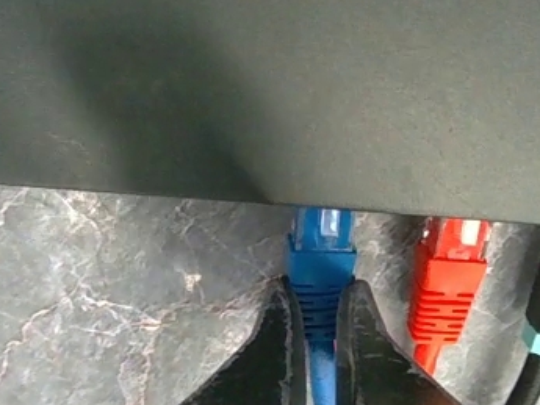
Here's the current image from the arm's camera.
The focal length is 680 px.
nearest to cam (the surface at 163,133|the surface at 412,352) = The surface at 163,133.
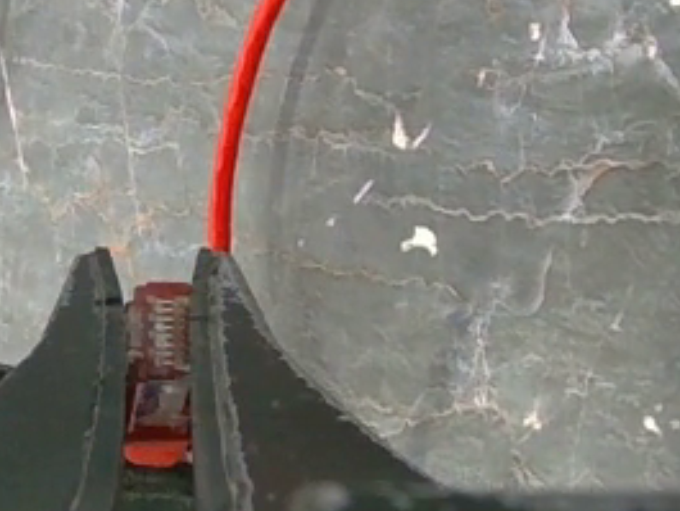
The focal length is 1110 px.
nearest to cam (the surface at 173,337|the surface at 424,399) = The surface at 173,337.
